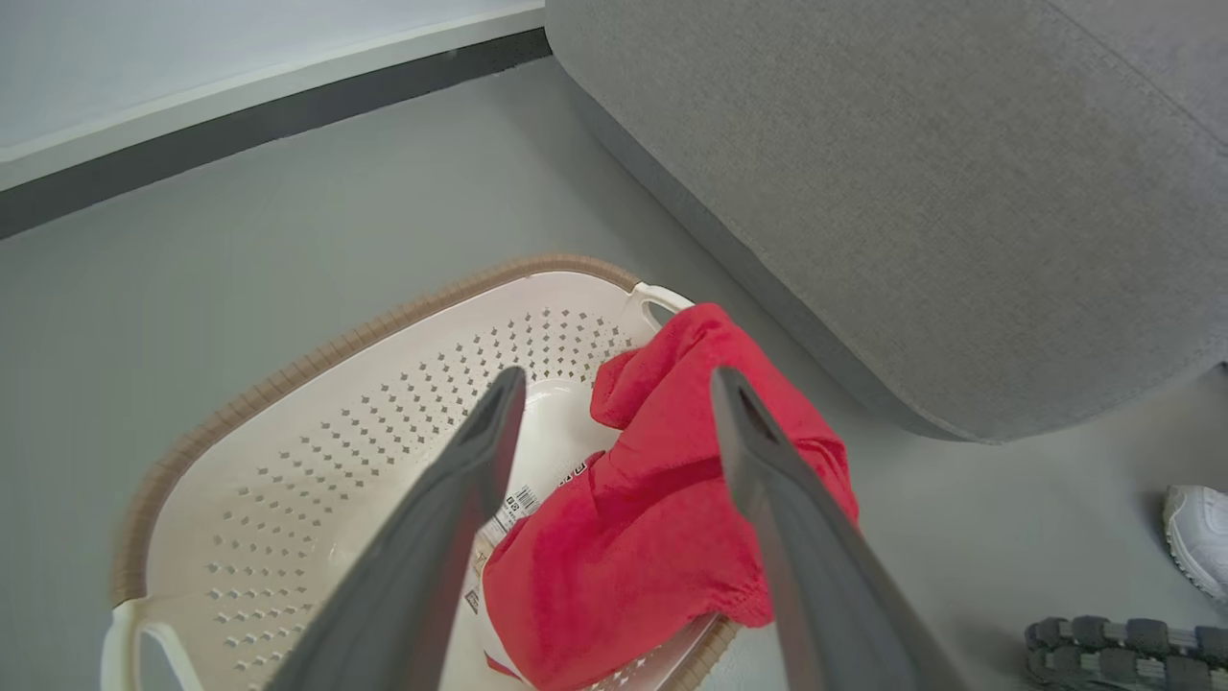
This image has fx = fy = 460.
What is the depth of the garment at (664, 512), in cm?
27.5
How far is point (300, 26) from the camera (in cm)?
39.4
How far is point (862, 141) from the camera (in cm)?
26.7
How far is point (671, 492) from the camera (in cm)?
27.6
